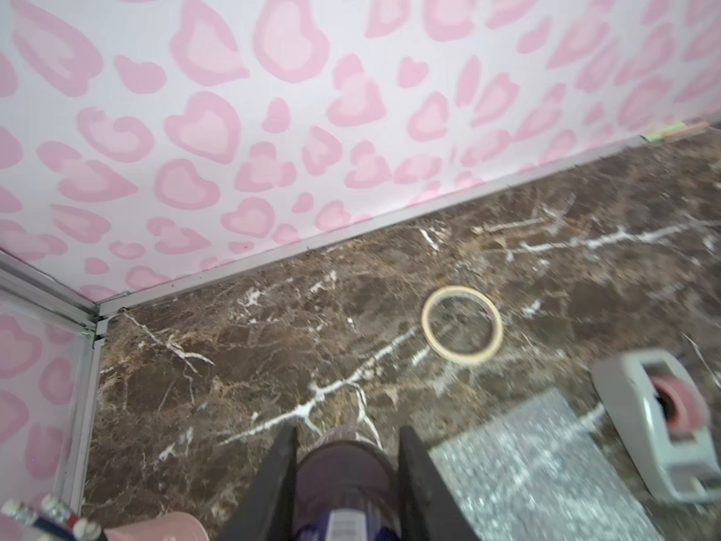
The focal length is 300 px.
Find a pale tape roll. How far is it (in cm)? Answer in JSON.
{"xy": [448, 291], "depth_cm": 39.2}
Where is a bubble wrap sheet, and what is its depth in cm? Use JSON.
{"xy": [535, 485], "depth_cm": 29.2}
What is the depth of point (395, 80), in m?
0.336
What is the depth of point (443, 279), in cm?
41.1
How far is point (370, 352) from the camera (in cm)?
37.4
